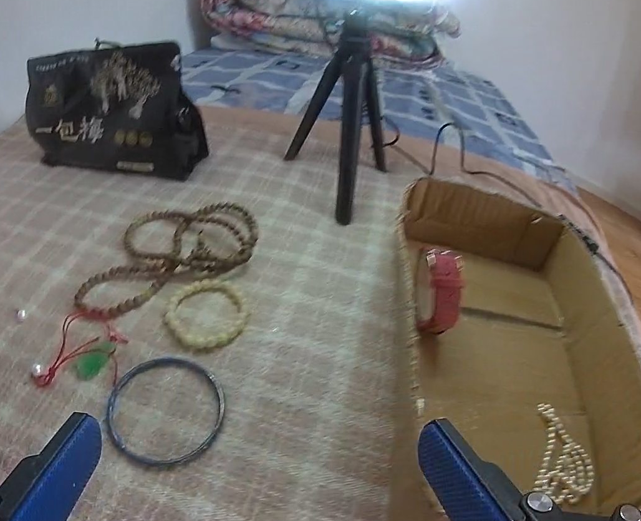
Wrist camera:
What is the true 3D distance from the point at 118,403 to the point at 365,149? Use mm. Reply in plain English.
A straight line from the point at 118,403 to the point at 365,149 would be 423 millimeters long.
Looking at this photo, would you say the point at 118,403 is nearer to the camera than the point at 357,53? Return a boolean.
True
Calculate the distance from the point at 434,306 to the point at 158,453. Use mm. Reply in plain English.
Straight-line distance, the point at 434,306 to the point at 158,453: 180 millimeters.
